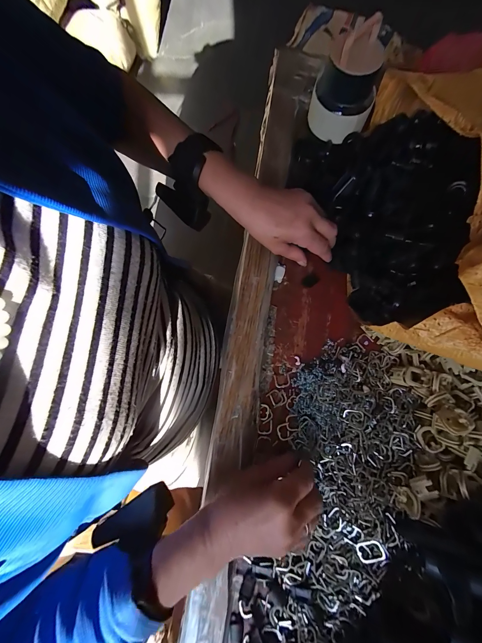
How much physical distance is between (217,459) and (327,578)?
162 millimetres

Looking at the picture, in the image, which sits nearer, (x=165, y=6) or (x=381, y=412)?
(x=381, y=412)

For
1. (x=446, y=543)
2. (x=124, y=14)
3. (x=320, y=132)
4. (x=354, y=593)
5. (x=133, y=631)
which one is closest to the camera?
(x=133, y=631)

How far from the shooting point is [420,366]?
0.292 meters

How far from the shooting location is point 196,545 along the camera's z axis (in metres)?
0.227

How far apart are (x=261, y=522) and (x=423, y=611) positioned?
191mm

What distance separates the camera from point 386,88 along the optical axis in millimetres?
303

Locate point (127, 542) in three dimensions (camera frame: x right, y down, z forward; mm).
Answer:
(-99, 196, 249)

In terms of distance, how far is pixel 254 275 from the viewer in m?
0.331

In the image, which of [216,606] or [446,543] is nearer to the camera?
[446,543]

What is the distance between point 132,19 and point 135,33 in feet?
0.161

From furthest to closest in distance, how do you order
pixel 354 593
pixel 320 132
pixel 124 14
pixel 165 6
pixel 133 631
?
pixel 165 6 > pixel 124 14 > pixel 320 132 > pixel 354 593 > pixel 133 631

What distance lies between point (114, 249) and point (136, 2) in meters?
1.903

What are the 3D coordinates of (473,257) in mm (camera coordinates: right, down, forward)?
(182, -51, 187)

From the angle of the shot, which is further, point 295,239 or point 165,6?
point 165,6

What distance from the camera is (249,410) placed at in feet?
1.011

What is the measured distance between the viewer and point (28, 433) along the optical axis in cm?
14.6

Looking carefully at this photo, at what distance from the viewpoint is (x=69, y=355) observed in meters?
0.162

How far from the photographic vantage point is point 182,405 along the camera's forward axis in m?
0.309

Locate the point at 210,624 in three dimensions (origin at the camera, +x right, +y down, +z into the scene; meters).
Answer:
(-0.029, 0.305, 0.279)

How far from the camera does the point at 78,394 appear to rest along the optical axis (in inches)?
6.37

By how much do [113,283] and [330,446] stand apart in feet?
0.889

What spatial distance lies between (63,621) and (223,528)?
123 mm
